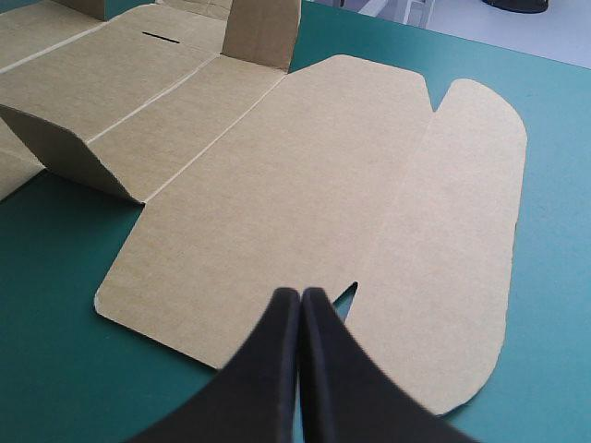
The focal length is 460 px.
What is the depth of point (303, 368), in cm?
9.9
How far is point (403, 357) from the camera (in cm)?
29.2
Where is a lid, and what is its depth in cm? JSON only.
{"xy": [278, 185], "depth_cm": 40.8}
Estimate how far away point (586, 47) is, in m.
2.526
